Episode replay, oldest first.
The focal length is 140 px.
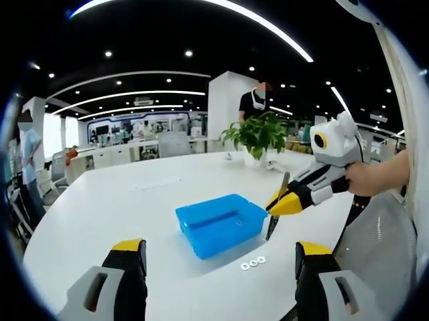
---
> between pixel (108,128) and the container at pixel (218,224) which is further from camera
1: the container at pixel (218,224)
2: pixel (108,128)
2: pixel (108,128)
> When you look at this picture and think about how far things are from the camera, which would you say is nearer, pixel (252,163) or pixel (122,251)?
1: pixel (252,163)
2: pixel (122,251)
2: pixel (122,251)
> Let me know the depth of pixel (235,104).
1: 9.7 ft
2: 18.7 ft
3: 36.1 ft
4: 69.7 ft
1: 9.7 ft
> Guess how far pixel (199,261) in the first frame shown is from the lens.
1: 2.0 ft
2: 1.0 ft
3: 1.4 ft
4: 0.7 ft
4: 0.7 ft
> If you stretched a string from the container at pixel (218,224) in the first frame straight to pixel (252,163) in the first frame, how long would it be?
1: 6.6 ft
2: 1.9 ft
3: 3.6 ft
2: 1.9 ft
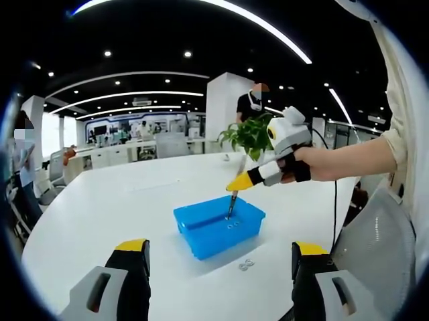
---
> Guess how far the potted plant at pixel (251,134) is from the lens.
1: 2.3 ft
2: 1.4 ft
1: 2.3 ft
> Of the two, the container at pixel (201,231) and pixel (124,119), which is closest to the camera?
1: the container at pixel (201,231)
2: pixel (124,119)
1: the container at pixel (201,231)
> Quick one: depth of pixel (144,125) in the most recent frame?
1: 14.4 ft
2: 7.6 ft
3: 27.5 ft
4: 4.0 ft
1: 14.4 ft
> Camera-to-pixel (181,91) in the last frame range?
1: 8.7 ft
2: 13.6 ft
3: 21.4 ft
2: 13.6 ft
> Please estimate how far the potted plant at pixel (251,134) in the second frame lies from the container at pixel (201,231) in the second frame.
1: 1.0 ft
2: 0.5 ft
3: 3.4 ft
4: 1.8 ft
4: 1.8 ft
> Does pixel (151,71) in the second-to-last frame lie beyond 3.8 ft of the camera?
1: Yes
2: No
1: Yes
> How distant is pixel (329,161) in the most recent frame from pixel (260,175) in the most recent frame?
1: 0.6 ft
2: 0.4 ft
2: 0.4 ft
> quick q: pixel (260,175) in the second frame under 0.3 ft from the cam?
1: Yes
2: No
2: No
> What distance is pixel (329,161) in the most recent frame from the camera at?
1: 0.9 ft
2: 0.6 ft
2: 0.6 ft
